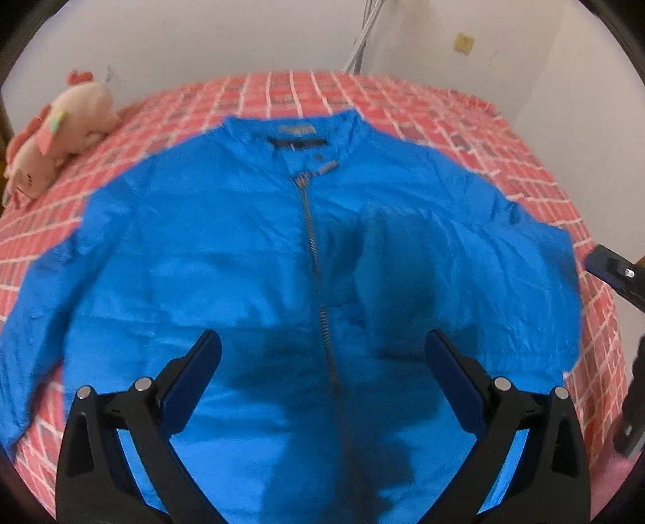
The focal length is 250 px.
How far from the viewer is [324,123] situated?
0.28 metres

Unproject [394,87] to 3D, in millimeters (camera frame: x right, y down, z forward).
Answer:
(159, -403, 439)

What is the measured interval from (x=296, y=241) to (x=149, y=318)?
12.8 cm

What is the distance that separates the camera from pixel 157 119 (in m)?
0.31

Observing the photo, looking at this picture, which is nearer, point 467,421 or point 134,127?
point 467,421

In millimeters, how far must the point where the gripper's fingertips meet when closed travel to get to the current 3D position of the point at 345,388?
43

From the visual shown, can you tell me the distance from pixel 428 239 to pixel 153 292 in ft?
0.76

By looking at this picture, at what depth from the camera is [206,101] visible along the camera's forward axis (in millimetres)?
343

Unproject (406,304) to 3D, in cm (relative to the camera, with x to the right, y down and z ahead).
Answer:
(6.0, 2.8, 17.1)

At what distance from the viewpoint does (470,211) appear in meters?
0.23

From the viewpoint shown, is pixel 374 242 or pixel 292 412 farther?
pixel 374 242

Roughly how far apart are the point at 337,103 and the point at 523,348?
42.0 centimetres

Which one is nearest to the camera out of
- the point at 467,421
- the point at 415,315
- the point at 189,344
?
the point at 467,421

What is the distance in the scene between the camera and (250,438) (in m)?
0.11

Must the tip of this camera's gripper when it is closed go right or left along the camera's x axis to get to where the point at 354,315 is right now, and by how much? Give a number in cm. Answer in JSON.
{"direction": "right", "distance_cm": 2.1}

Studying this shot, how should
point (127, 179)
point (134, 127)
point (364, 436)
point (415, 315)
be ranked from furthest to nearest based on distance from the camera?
point (134, 127), point (127, 179), point (415, 315), point (364, 436)

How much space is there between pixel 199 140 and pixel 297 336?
9.29 inches

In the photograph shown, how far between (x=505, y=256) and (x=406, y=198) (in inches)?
4.77

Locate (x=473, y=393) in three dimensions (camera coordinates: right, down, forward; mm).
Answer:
(49, 42, 63)

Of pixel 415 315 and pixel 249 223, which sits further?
pixel 249 223

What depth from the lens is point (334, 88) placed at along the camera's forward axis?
1.288 ft

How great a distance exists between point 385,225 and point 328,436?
6.64 inches

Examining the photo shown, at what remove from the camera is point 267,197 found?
0.21 meters

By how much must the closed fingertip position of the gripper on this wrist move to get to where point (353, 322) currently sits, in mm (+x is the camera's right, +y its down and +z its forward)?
(20, 4, 33)

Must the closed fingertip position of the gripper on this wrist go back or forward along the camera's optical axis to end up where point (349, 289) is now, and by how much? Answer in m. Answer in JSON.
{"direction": "forward", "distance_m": 0.046}

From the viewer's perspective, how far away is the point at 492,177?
0.975 ft

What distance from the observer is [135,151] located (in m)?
0.26
